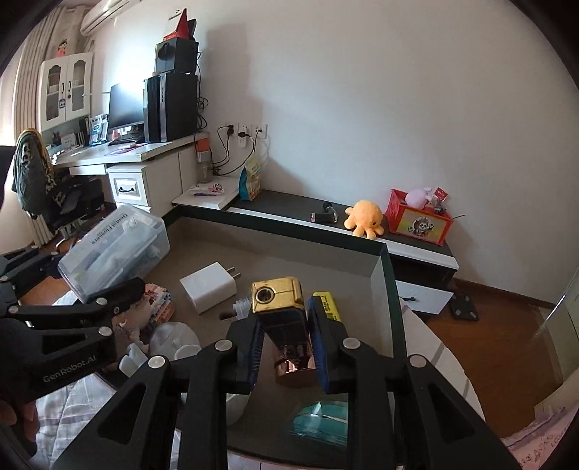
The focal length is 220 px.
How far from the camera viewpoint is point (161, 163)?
86.8 centimetres

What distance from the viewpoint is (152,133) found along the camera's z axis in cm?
87.2

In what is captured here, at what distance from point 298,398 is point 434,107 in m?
1.296

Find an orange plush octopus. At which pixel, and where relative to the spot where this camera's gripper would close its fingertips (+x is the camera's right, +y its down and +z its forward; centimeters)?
(366,217), offset (35.2, -16.9, 80.1)

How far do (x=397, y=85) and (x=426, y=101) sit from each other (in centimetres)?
17.4

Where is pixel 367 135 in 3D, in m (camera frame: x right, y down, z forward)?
(0.419, -0.574, 0.978)

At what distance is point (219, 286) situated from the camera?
21.4 centimetres

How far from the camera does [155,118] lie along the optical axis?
82.2 centimetres

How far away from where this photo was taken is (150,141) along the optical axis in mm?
896

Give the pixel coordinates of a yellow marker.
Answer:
(328,306)

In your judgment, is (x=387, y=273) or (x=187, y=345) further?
(x=387, y=273)

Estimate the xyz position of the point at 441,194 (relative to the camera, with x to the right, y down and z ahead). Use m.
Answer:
(0.871, -0.296, 0.997)

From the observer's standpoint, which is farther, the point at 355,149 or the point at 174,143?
the point at 355,149

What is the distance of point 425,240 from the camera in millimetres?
992

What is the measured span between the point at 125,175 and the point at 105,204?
1.241 metres

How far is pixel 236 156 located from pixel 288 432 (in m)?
1.283

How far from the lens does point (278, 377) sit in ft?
0.462

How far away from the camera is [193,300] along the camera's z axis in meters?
0.197

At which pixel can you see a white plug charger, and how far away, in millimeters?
(208,291), 208 millimeters

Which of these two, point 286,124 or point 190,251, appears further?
point 286,124
